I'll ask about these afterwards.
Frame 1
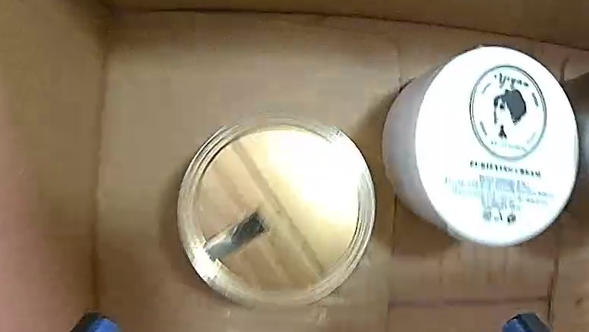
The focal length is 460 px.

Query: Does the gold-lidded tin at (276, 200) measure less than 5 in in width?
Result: yes
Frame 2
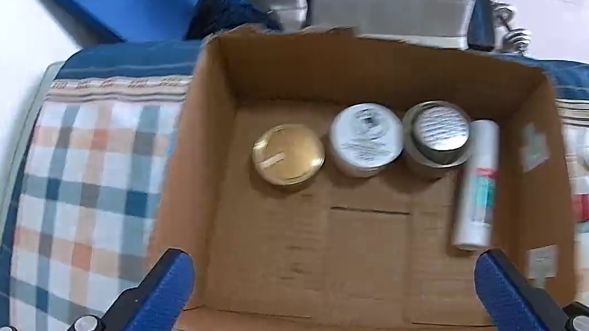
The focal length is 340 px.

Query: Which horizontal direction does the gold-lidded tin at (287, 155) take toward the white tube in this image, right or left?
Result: right
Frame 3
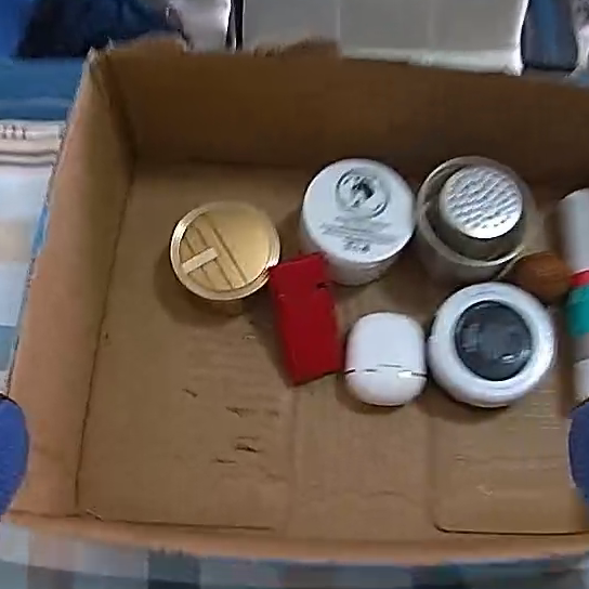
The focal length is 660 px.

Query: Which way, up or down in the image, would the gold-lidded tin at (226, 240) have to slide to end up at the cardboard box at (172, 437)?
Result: down
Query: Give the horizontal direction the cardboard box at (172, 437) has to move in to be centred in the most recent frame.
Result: right
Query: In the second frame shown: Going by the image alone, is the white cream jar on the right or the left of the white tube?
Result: left
